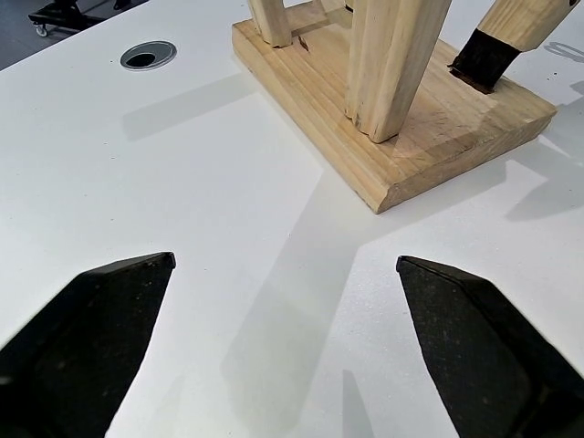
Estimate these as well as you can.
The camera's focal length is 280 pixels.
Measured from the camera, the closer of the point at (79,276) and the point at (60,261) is the point at (79,276).
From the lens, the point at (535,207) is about 18 cm away.
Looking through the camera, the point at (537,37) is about 17 cm away.
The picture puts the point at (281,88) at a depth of 23 cm.
